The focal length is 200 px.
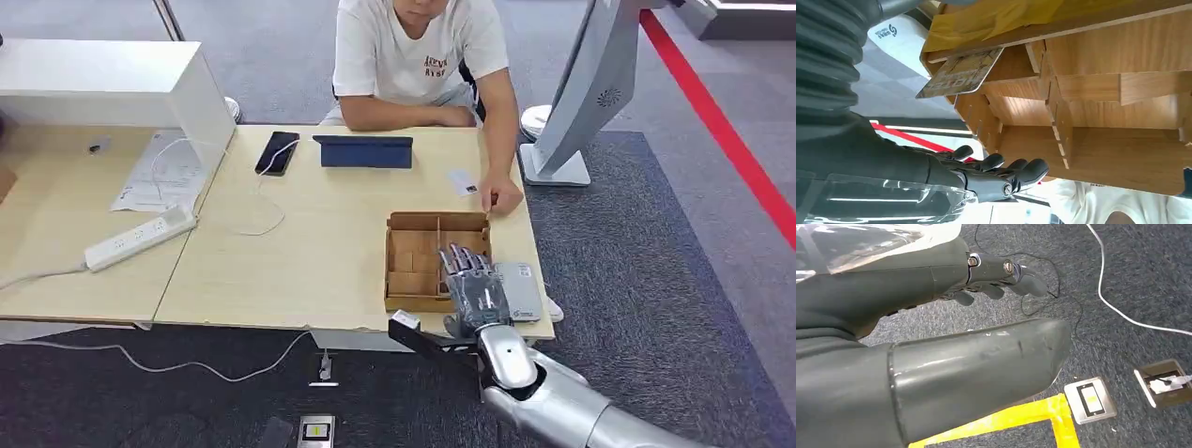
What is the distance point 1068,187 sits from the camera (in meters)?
0.786

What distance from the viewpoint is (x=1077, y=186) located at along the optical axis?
2.603ft

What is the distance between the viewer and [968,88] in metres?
0.120

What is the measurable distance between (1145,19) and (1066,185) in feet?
2.550

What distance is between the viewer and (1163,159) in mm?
192

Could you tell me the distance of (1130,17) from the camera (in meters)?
0.100

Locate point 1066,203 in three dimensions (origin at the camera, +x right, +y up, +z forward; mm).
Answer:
(275, -345, 769)

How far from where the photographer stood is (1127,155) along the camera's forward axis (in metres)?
0.207

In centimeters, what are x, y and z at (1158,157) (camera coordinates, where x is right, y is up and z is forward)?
(16.0, -4.2, 19.4)

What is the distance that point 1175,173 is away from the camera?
183 millimetres

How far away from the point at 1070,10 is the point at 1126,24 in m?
0.035

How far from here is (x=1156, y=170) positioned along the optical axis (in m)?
0.191

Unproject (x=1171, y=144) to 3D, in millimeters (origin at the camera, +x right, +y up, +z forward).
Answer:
(171, -30, 194)

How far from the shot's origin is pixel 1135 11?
0.101 meters
